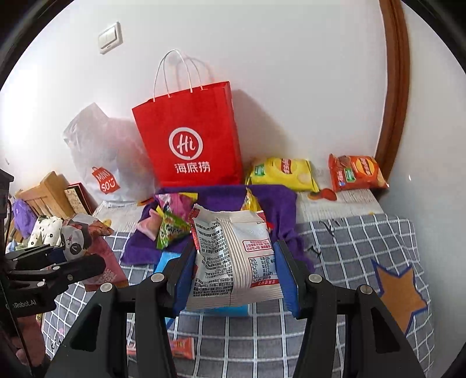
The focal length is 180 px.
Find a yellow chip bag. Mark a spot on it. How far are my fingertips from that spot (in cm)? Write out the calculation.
Where the fingertips would meet: pixel (238, 247), depth ~ 12.9 cm
Yellow chip bag: pixel (291, 174), depth ~ 44.6 cm
Ahead = object depth - fingertip depth = 44.6 - 12.9 = 31.7 cm
Right of the fingertips ~ 14.1 cm
Down from the fingertips ~ -9.9 cm
Straight-line distance = sqrt(ahead**2 + right**2 + down**2) = sqrt(31.7**2 + 14.1**2 + (-9.9)**2) = 36.1 cm
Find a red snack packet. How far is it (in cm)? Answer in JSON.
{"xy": [350, 172], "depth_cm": 42.1}
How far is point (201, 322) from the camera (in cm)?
23.2
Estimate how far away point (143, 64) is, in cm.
33.1
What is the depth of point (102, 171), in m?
0.395
